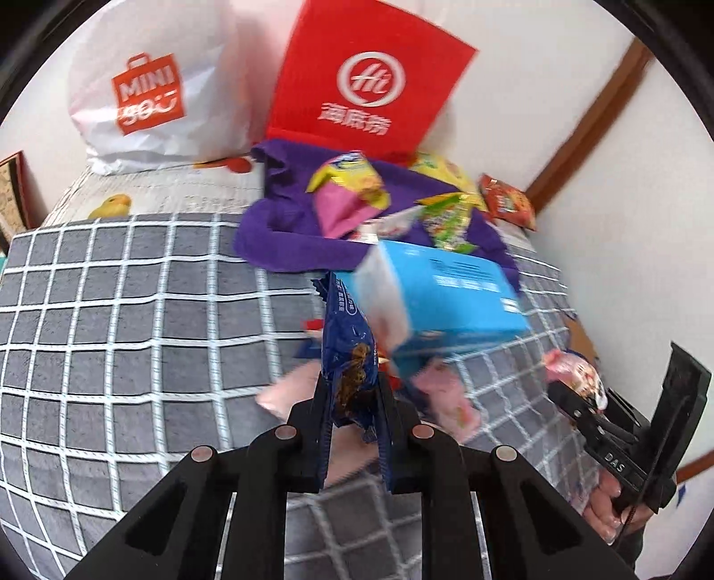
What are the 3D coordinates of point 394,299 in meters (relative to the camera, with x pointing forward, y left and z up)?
(0.191, -0.029, 0.007)

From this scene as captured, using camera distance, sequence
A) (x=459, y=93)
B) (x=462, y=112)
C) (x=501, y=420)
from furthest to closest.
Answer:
(x=462, y=112), (x=459, y=93), (x=501, y=420)

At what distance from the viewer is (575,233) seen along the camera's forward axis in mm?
520

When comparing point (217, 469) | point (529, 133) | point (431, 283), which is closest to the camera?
point (217, 469)

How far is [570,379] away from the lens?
0.170m

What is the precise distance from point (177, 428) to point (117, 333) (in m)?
0.085

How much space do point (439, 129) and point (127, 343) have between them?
0.587m

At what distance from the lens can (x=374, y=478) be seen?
0.156 metres

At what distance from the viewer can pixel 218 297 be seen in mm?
194

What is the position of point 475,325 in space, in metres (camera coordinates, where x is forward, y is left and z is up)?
(0.201, -0.096, -0.013)

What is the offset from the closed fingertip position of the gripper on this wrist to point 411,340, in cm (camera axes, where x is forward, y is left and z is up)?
(4.9, -4.0, 1.4)

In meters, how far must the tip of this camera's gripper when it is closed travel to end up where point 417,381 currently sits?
0.083

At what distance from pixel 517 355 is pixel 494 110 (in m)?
0.492

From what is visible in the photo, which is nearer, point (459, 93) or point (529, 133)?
point (459, 93)

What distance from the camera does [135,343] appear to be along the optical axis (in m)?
0.149

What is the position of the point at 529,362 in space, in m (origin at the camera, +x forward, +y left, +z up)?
(0.291, -0.225, -0.068)

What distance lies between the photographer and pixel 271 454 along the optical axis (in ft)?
0.206

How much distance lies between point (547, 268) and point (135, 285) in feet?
2.291

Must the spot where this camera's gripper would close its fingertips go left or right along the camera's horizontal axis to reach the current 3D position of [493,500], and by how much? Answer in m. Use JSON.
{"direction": "right", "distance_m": 0.036}

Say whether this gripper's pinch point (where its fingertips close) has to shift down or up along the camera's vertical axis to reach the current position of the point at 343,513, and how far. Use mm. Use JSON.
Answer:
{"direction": "down", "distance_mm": 92}

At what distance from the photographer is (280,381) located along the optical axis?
16.8 cm

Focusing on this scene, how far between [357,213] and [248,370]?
0.656 feet

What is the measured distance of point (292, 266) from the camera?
222mm

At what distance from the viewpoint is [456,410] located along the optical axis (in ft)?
0.609

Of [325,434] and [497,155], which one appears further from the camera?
[497,155]

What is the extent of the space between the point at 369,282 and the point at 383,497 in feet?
0.543
